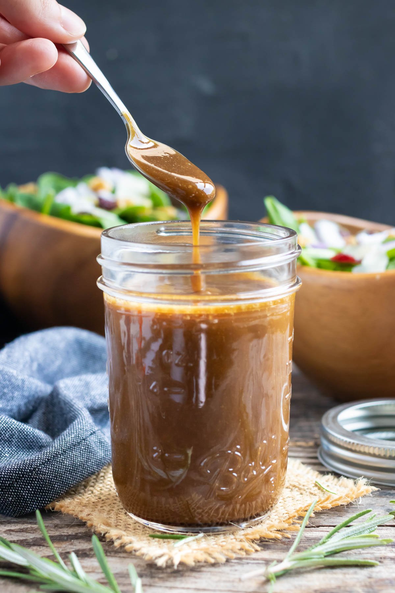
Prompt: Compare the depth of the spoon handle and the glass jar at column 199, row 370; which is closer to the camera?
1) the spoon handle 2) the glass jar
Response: 2)

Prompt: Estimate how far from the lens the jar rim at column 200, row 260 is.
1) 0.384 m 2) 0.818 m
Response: 1)

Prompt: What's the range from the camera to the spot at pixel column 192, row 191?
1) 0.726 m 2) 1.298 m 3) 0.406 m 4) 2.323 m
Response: 3)

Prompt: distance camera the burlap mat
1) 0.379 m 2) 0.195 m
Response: 1)

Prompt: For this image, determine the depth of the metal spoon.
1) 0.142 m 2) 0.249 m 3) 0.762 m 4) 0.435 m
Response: 4)

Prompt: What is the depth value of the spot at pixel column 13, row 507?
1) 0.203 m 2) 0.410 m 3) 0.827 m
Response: 2)

